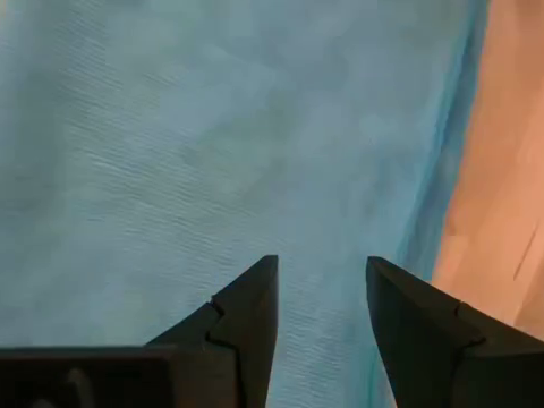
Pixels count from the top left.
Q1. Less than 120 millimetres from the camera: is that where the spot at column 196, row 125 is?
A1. No.

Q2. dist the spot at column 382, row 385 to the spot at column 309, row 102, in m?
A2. ~0.133 metres.

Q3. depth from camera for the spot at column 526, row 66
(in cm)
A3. ~19.7 centimetres.

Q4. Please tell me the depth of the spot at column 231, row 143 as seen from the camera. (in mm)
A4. ~154 millimetres.

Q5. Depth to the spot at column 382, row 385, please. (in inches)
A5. ~6.5 inches.

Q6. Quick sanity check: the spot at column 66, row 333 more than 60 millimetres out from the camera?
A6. Yes.

